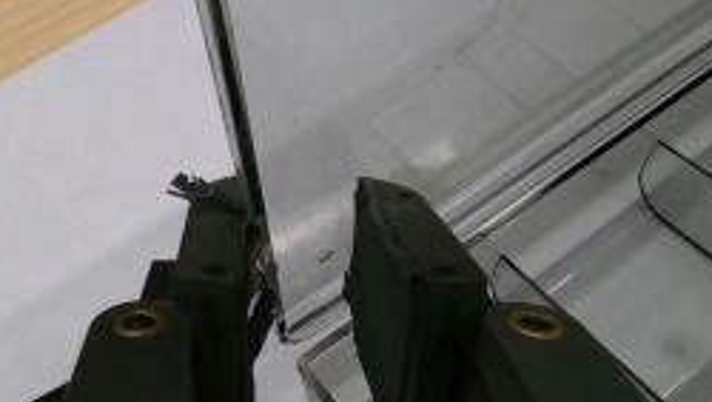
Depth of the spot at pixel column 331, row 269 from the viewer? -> roughly 0.120 m
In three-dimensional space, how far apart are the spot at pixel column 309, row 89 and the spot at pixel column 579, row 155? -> roughly 0.088 m
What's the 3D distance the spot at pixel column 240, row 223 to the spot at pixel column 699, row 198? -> roughly 0.162 m
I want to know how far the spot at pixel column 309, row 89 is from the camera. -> roughly 0.084 m
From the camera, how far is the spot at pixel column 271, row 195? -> roughly 0.091 m
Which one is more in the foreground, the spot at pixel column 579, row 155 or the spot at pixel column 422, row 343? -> the spot at pixel column 422, row 343
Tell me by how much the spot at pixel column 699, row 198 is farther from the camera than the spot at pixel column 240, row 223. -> roughly 0.110 m
